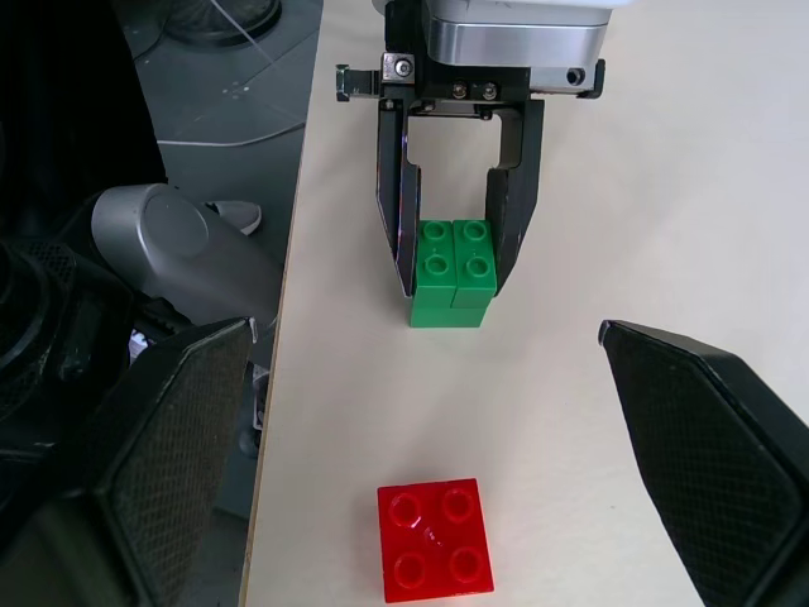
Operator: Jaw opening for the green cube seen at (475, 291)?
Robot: approximately 0.6in
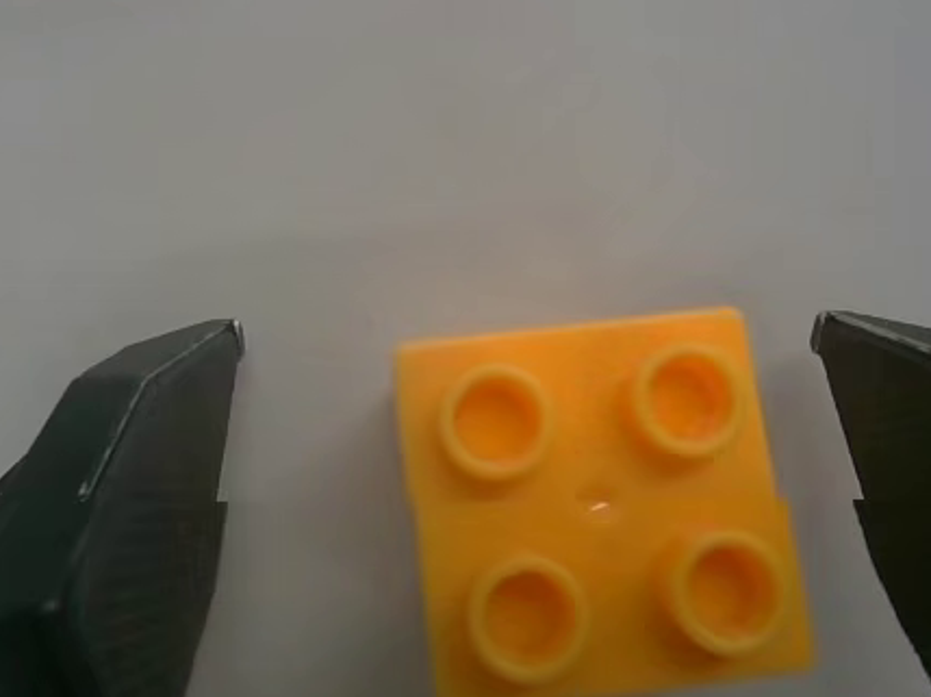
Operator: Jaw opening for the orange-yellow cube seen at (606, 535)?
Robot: approximately 1.4in
